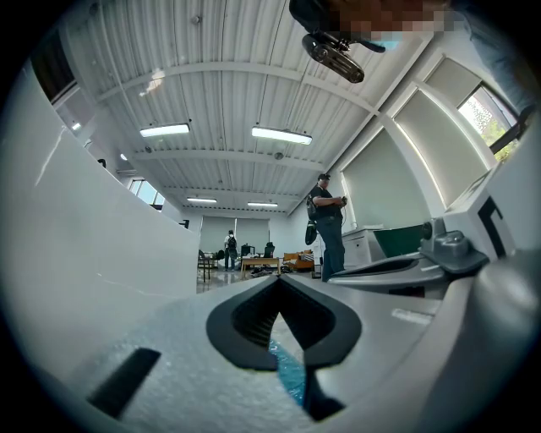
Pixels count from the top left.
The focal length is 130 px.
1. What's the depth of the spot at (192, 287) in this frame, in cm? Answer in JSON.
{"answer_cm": 74.8}
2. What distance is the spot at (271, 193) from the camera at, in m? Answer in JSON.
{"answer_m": 4.840}
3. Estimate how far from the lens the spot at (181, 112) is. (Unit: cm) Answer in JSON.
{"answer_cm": 180.2}
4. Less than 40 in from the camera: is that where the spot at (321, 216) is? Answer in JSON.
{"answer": false}
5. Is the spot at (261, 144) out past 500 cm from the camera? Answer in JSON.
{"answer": false}
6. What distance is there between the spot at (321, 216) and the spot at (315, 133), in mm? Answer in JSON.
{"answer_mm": 2139}
